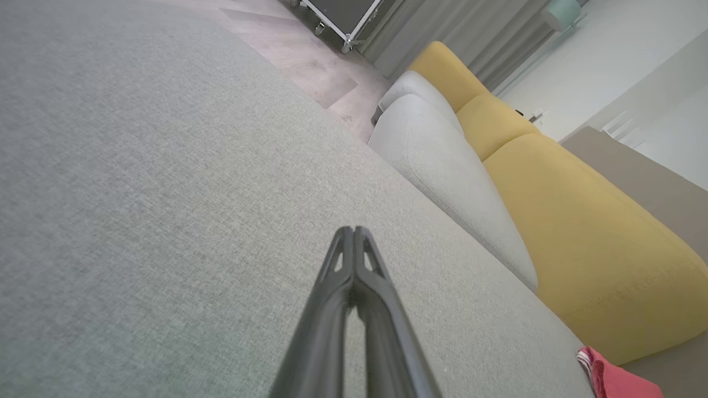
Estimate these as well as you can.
closest to lens, point (132, 367) or point (318, 180): point (132, 367)
depth reading for point (165, 9): 0.297 m
point (132, 367) distance from point (522, 130): 1.878 m
viewer distance to point (504, 373): 0.253 m
